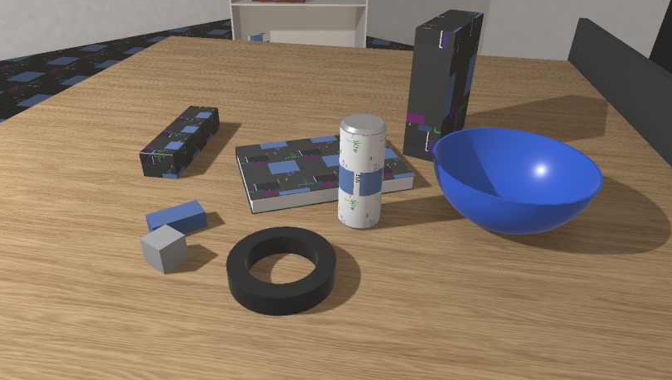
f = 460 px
Check which of the block at (179,217) and the book at (304,173) is farther from the camera.
the book
Check which of the bowl at (515,178) and the spot at pixel (183,299) is farther from the camera.
the bowl at (515,178)
Check which of the spot at pixel (424,96) and the spot at pixel (383,220) is farther from the camera.
the spot at pixel (424,96)
Check which of the spot at pixel (349,228) and the spot at pixel (374,377) is farther from the camera.
the spot at pixel (349,228)
Depth of the box at (179,142) from the viewer?
0.682 m
How far off is the spot at pixel (528,150) from whoever took this picture?
0.644 m
